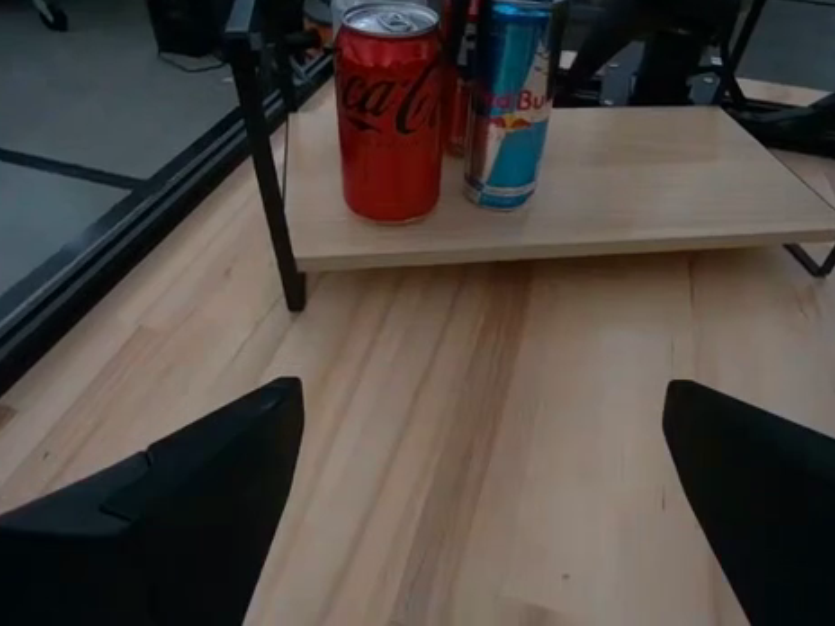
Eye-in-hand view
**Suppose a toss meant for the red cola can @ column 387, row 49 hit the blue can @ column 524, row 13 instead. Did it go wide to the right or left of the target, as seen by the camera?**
Right.

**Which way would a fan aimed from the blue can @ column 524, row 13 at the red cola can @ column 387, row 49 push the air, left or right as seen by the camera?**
Left.

